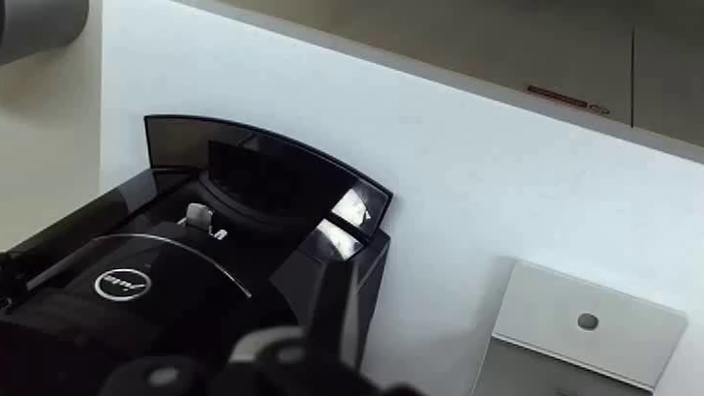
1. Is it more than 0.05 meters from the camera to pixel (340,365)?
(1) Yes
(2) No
1
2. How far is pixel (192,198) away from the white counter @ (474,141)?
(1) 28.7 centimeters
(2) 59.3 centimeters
1
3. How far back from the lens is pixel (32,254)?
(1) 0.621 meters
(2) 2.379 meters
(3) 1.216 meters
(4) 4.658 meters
1
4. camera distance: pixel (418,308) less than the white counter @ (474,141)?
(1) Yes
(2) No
2
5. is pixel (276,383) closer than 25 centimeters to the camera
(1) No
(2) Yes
2
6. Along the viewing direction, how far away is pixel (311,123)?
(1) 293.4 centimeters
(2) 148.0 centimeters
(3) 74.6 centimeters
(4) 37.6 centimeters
3
